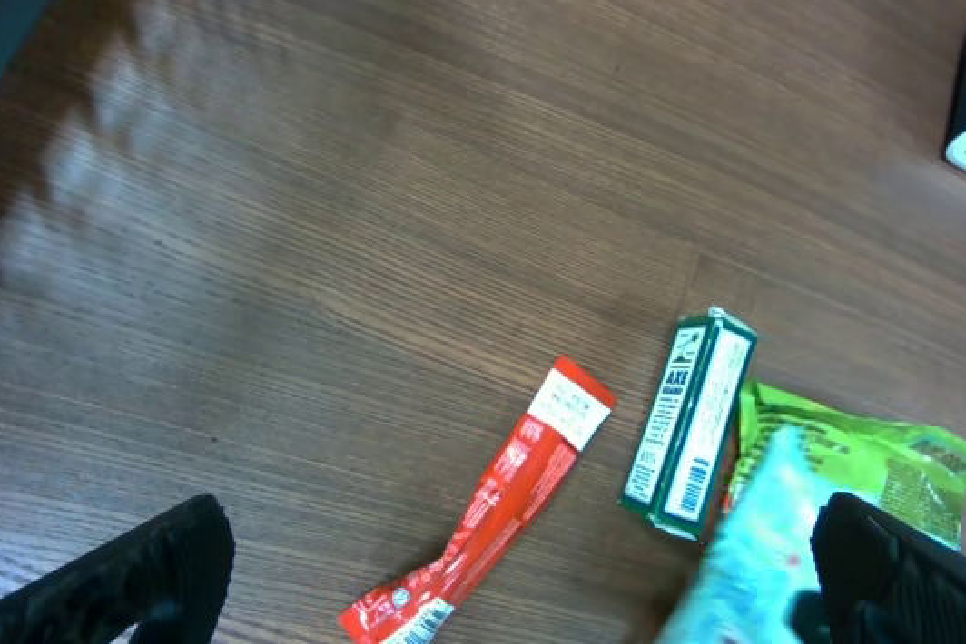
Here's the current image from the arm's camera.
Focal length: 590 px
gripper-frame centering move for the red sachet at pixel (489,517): 1.5 centimetres left, then 11.0 centimetres down
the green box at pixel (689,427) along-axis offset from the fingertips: 13.6 centimetres
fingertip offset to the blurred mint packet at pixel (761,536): 10.0 centimetres right, then 11.9 centimetres down, then 11.2 centimetres forward
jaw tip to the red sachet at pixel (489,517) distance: 15.9 centimetres
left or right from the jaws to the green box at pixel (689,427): right
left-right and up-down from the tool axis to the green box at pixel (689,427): 7.0 centimetres right, then 8.1 centimetres down
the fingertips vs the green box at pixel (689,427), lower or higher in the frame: lower
